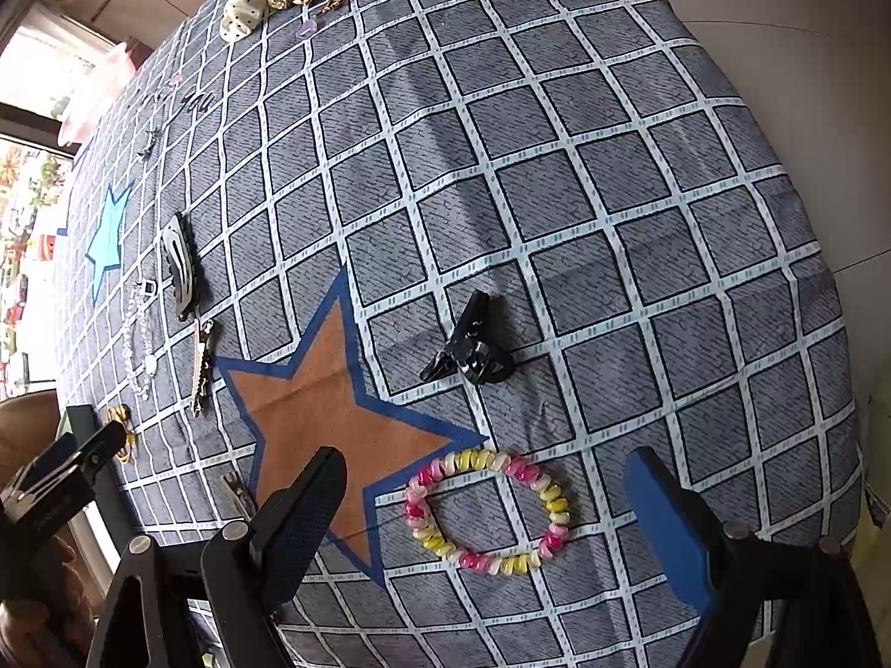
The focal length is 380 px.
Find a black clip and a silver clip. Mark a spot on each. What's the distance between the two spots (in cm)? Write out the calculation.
Black clip: pixel (470, 353), depth ≈ 14.4 cm
Silver clip: pixel (203, 330), depth ≈ 18.8 cm
Offset in the image plane ≈ 16.8 cm
Depth offset = 18.8 - 14.4 = 4.4 cm
Straight-line distance = √(offset in the image plane² + depth offset²) = √(16.8² + 4.4²) = 17.4 cm
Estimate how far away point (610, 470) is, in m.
0.150
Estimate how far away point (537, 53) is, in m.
0.154
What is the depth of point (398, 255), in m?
0.166
